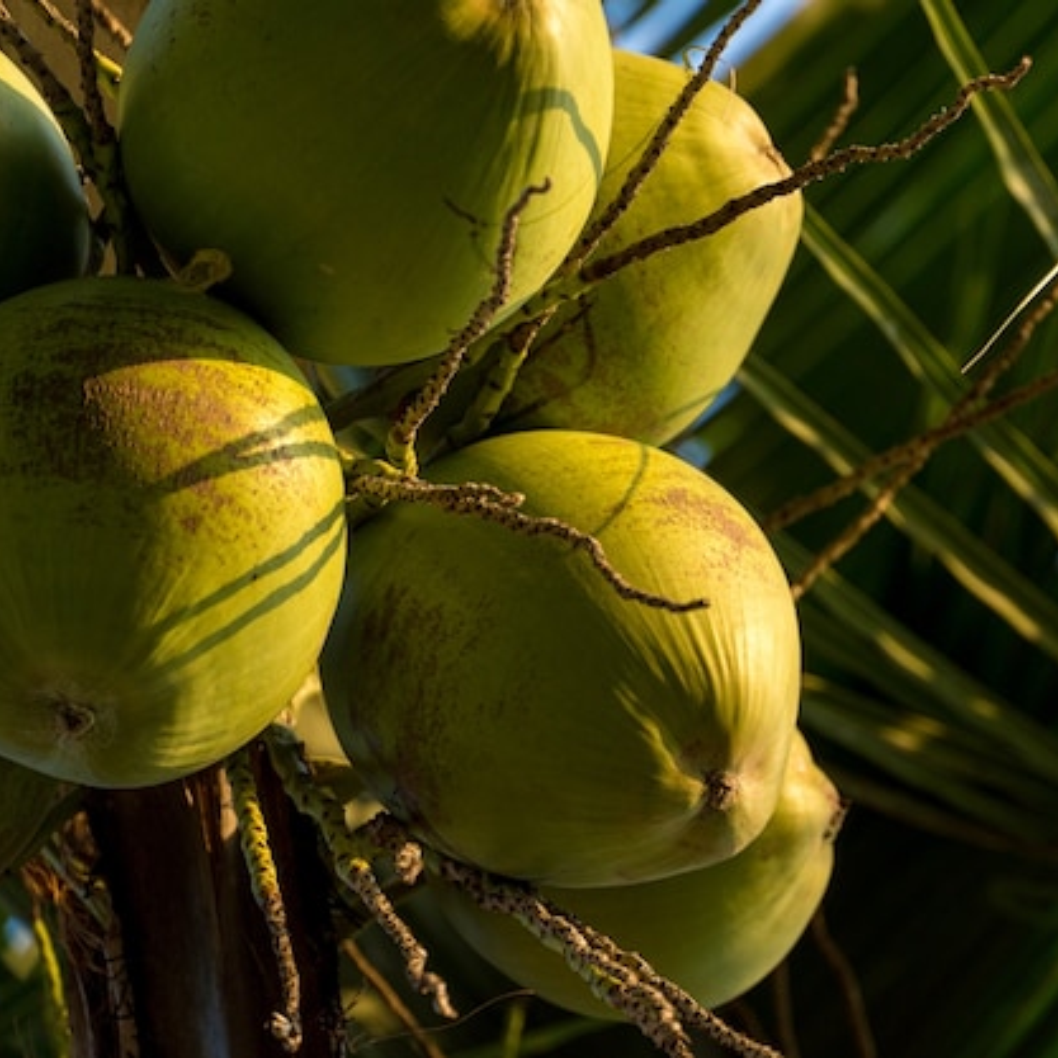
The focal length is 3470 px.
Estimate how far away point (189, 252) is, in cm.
146.6
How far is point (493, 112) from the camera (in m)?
1.426
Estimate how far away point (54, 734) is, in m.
1.381
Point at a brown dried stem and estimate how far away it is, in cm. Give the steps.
Position in the image: (643, 249)
Opposite edges: (333, 427), (1028, 62)
Span in the image = √((1028 − 333)² + (427 − 62)²) = 785 px
True span ≈ 35.0 cm
Distance from the camera = focal length × true span ÷ span in the image = 3470 × 35.0 ÷ 785 = 154.7 cm
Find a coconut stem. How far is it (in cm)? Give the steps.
Position in the image: (810, 176)
Opposite edges: (582, 277), (1028, 69)
Span in the image = √((1028 − 582)² + (277 − 69)²) = 492 px
True span ≈ 20.6 cm
Distance from the camera = focal length × true span ÷ span in the image = 3470 × 20.6 ÷ 492 = 145.3 cm
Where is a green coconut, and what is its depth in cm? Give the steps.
Position in the image: (569, 666)
Opposite edges: (336, 620), (792, 716)
Span in the image = √((792 − 336)² + (716 − 620)²) = 466 px
True span ≈ 19.9 cm
Distance from the camera = focal length × true span ÷ span in the image = 3470 × 19.9 ÷ 466 = 148.2 cm
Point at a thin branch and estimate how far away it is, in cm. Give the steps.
Position in the image: (511, 521)
Opposite edges: (351, 473), (706, 602)
Span in the image = √((706 − 351)² + (602 − 473)²) = 378 px
True span ≈ 15.6 cm
Distance from the camera = focal length × true span ÷ span in the image = 3470 × 15.6 ÷ 378 = 143.2 cm
